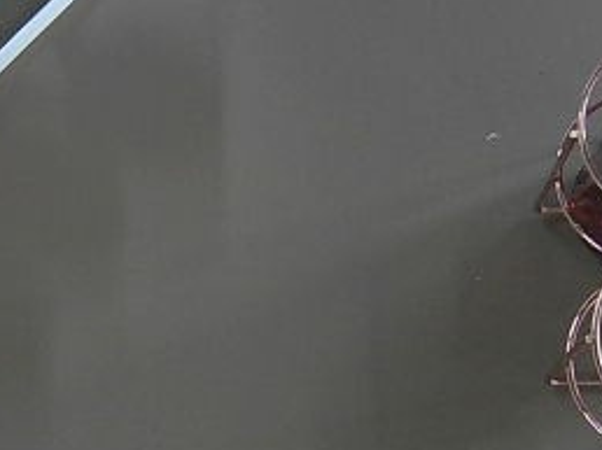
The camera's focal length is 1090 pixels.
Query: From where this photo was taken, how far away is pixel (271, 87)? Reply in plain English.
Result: The distance from the camera to pixel (271, 87) is 23.3 in.
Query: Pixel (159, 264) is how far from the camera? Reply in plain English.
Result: The camera sees pixel (159, 264) at a depth of 22.3 in.
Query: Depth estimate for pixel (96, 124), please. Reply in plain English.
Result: Along the camera's viewing axis, pixel (96, 124) is 23.3 in out.
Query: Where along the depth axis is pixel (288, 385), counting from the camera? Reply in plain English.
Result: The range from the camera to pixel (288, 385) is 21.3 in.
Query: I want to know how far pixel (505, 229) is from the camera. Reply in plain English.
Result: The distance between the lens and pixel (505, 229) is 22.0 in.
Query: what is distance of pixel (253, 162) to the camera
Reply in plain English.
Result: Judging by eye, pixel (253, 162) is 22.8 in from the camera.
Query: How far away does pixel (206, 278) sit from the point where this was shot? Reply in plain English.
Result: From the lens, pixel (206, 278) is about 22.1 in away.
